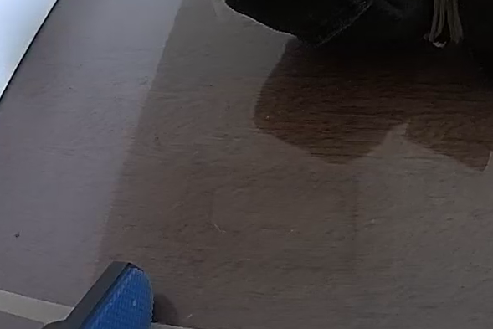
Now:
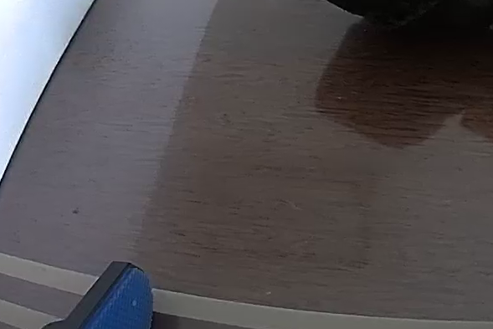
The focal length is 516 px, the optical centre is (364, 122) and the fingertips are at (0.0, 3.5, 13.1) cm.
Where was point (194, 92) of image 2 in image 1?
[132, 116]
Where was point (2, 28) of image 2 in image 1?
out of view
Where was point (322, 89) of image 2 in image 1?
[255, 109]
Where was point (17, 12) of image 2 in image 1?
out of view
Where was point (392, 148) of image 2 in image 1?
[326, 166]
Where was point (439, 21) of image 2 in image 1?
[373, 34]
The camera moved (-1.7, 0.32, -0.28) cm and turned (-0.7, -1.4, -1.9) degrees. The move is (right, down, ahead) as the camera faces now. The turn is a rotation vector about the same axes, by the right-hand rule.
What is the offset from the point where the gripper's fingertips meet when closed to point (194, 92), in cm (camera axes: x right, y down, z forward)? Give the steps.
Match in image 1: (132, 116)
Lens distortion: too large to triangulate
Estimated depth ≈ 15.8 cm
Right of the camera ≈ -5.4 cm
Down from the camera ≈ -1.0 cm
From the fingertips = (right, down, depth) - fingertips = (-5.4, -1.0, 15.8) - (0.0, 3.5, 13.1) = (-5.4, -4.5, 2.7) cm
Is that point where the fingertips would close? no
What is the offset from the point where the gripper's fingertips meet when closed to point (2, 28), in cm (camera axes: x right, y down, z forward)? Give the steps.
Match in image 1: out of view, so can't triangulate
Estimated depth ≈ 13.1 cm
Right of the camera ≈ -11.4 cm
Down from the camera ≈ -2.9 cm
From the fingertips = (right, down, depth) - fingertips = (-11.4, -2.9, 13.1) - (0.0, 3.5, 13.1) = (-11.4, -6.4, 0.0) cm
Is that point where the fingertips would close? no
